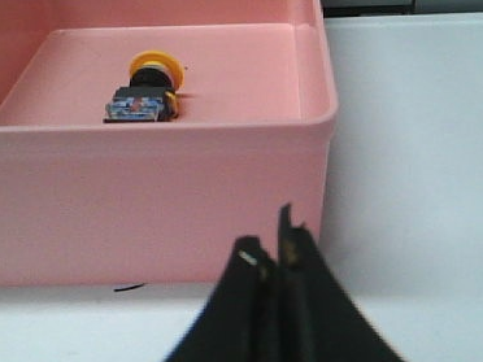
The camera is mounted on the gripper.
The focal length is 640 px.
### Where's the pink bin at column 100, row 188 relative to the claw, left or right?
left

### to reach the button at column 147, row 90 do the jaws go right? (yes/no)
no

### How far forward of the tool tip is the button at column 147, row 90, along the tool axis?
302 mm

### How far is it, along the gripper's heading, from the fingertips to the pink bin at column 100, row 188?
155 mm

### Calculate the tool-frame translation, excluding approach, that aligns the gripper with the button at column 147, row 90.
left 82 mm, down 66 mm

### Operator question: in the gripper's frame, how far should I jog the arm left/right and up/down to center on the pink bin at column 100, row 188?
left 77 mm, down 62 mm

